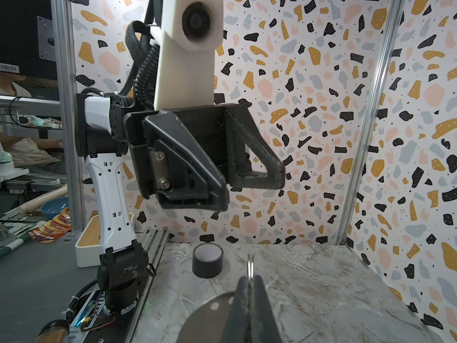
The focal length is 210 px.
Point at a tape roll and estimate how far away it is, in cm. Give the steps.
Position in the image: (206, 263)
Edges: (192, 259), (222, 261)
Size in pixels = sqrt((222 - 192)^2 + (261 - 259)^2) = 30 px
True size: about 8.5 cm
Depth = focal length * true size / size in pixels = 210 * 8.5 / 30 = 59.5 cm
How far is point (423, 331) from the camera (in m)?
0.53
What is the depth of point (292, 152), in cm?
81.5
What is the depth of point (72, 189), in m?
0.68
